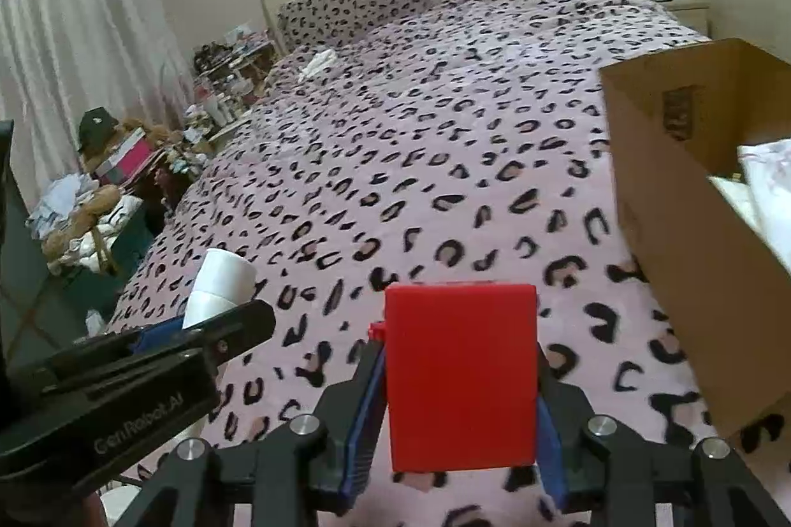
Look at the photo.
Question: How wide is the red box located at (461, 345) where the fingers would close on it? Roughly is fine. Tell me briefly.
Answer: Best guess: 4 cm.

Question: If you stretched a string from the red box located at (461, 345) straight to the cardboard box located at (681, 109), how long would it be? Roughly is fine. Tell me briefly.
Answer: 29 cm

Question: Which has the larger depth value, the red box located at (461, 345) or the cardboard box located at (681, 109)? Answer in a sentence.
Answer: The cardboard box, it's more distant.

